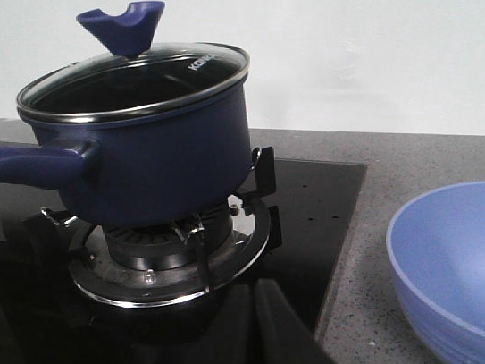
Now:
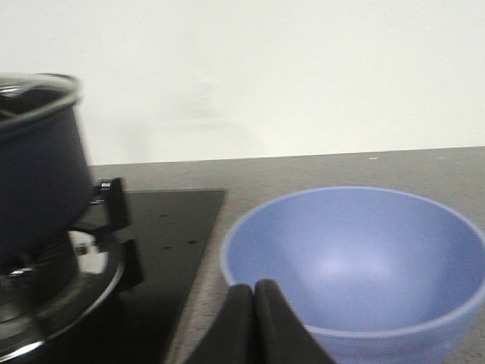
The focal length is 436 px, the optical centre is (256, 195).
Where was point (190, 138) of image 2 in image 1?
[330, 107]
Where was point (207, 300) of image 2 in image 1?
[353, 278]
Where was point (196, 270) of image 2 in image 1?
[341, 246]
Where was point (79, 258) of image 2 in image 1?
[233, 218]
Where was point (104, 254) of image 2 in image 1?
[253, 218]
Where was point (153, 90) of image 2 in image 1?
[299, 58]
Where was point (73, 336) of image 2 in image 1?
[230, 291]
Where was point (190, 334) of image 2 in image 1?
[338, 308]
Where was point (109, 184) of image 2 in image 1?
[260, 152]
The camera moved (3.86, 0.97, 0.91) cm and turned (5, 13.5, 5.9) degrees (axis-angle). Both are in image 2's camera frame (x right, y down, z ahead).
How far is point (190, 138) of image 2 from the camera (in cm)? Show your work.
In image 1: (330, 107)
Lens distortion: small
With the camera's turn undone = (330, 107) rotated by (-5, -13.5, -5.9) degrees = (219, 145)
Disparity in x = 219 - 190 = 29 px
Pixels from centre = 219 - 256 = -37 px
Depth = (focal length · move right - pixels from centre · move ahead) / disparity = (436 · 3.86 - (-37) · 0.91) / 29 = (1682.96 - (-33.67)) / 29 = 1716.63 / 29 = 59.2 cm
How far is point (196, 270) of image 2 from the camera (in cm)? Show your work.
In image 1: (341, 246)
Lens distortion: small
With the camera's turn undone = (341, 246) rotated by (-5, -13.5, -5.9) degrees = (244, 280)
Disparity in x = 244 - 196 = 48 px
Pixels from centre = 244 - 256 = -12 px
Depth = (focal length · move right - pixels from centre · move ahead) / disparity = (436 · 3.86 - (-12) · 0.91) / 48 = (1682.96 - (-10.92)) / 48 = 1693.88 / 48 = 35.3 cm
